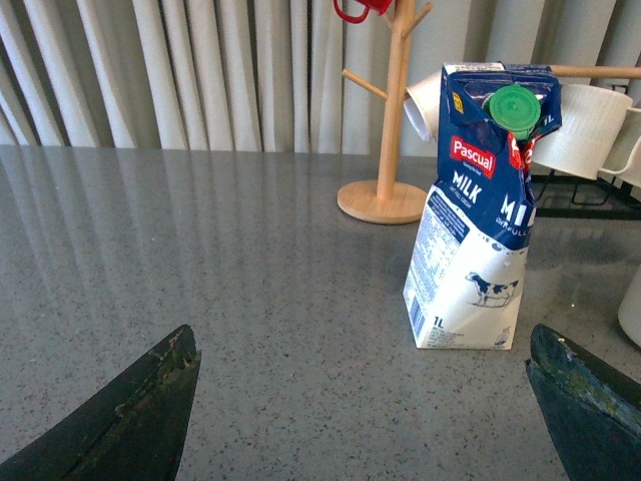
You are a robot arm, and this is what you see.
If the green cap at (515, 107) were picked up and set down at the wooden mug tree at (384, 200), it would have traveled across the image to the left.
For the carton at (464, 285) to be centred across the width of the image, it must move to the left.
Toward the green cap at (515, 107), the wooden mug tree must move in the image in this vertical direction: up.
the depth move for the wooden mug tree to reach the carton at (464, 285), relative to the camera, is closer
